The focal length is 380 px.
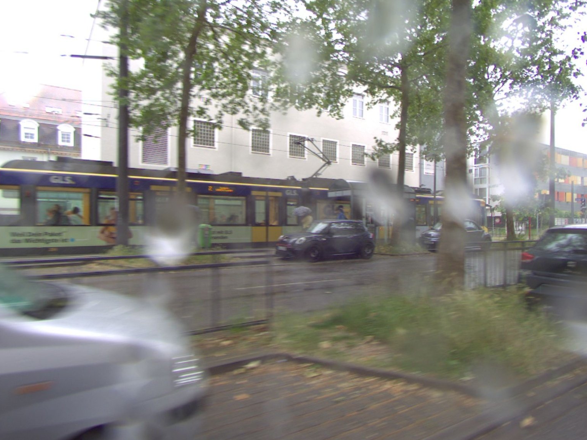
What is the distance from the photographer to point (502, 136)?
2168cm

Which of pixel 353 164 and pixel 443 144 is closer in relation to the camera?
pixel 443 144

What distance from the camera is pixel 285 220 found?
674 inches

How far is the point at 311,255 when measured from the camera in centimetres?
1283

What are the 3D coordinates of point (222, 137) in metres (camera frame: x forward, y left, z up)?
(23.79, 4.50, 5.02)

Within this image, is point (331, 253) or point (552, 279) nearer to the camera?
point (552, 279)

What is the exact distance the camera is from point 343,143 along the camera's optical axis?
29.7 meters

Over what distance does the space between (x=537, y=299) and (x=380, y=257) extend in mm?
8322

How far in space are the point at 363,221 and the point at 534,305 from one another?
12.4 metres

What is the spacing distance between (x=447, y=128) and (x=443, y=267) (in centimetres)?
177

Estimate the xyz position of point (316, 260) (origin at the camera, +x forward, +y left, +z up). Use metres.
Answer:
(12.68, -0.75, -1.31)

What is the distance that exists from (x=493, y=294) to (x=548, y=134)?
982 inches

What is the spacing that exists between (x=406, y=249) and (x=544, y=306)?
10038 millimetres

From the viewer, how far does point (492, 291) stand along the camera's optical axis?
21.0 ft

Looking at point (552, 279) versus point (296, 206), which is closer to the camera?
point (552, 279)

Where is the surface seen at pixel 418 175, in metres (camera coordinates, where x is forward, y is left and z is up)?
(34.76, -11.24, 3.82)

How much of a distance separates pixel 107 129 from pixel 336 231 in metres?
14.1

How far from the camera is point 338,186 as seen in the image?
17.2 metres

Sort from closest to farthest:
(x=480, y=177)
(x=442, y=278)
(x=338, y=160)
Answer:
1. (x=442, y=278)
2. (x=338, y=160)
3. (x=480, y=177)

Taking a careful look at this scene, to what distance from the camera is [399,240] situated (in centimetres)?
1656

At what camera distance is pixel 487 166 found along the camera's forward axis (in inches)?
2155

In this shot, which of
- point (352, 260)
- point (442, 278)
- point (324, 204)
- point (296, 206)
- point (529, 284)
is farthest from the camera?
point (324, 204)

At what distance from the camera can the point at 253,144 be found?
25.3 meters
